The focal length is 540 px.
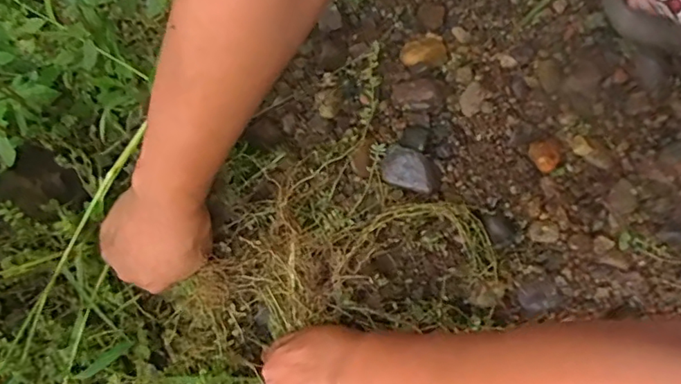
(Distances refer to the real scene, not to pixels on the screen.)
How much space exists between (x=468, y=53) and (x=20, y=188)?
417mm

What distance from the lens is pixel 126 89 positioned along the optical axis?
465 mm

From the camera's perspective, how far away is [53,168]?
0.457 metres

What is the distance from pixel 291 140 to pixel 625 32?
1.075 ft

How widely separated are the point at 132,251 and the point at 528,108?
1.213ft

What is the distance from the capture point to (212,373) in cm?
43.1

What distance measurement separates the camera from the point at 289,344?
0.405m

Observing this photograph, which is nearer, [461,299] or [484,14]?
[461,299]

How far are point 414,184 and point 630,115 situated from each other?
0.212 meters

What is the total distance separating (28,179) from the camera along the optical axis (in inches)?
17.65

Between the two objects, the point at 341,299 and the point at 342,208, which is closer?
the point at 341,299

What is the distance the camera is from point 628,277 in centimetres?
46.8

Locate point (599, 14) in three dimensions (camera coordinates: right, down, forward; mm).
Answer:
(243, -166, 505)

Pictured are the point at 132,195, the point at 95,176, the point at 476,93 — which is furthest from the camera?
the point at 476,93

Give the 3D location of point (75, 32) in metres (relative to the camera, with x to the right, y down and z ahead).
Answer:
(-0.199, -0.120, 0.404)

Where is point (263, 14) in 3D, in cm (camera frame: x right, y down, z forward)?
(-4.1, -9.3, 28.3)

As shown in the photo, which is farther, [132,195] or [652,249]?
[652,249]

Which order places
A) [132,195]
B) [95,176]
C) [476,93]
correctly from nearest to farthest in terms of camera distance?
[132,195] < [95,176] < [476,93]

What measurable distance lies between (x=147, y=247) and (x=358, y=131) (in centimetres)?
21.0

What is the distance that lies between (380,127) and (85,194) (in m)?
0.268

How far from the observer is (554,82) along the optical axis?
50.3 centimetres

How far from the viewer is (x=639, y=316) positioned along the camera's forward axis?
1.514 ft

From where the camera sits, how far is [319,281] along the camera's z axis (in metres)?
0.441
